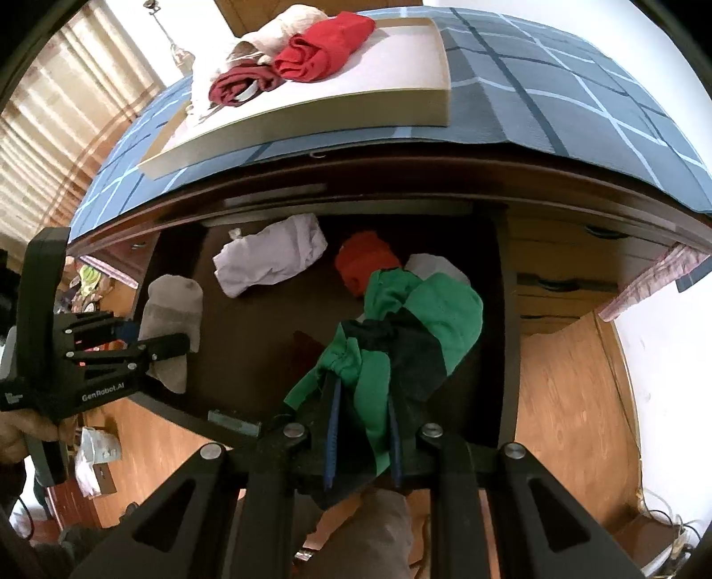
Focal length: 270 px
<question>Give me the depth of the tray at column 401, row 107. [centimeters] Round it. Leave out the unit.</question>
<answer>14</answer>
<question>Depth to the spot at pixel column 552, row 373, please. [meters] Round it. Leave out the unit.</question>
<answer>0.70</answer>
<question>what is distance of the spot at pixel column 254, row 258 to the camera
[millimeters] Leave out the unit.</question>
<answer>302</answer>
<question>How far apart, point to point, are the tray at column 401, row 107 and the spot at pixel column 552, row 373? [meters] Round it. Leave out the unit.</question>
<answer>0.88</answer>
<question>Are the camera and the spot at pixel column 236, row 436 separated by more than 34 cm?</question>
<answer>no</answer>
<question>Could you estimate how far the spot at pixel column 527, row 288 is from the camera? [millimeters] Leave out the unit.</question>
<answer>395</answer>
